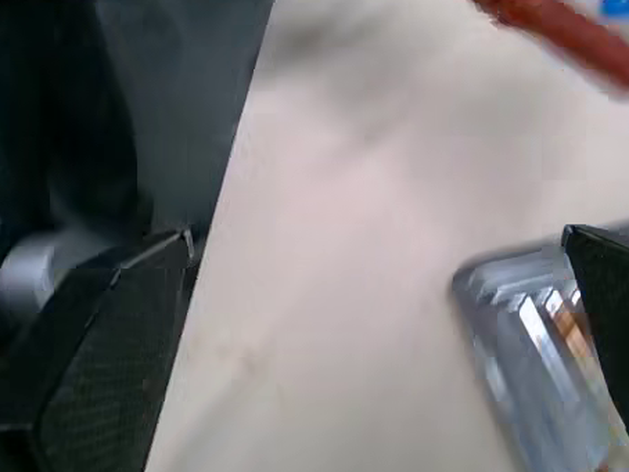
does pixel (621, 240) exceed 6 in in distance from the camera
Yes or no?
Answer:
No.
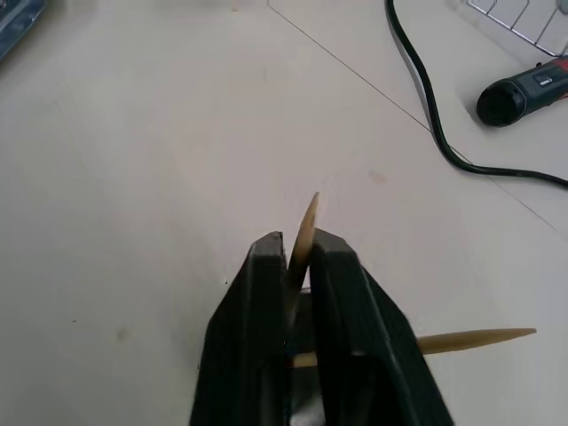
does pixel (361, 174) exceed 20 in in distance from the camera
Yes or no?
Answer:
No.
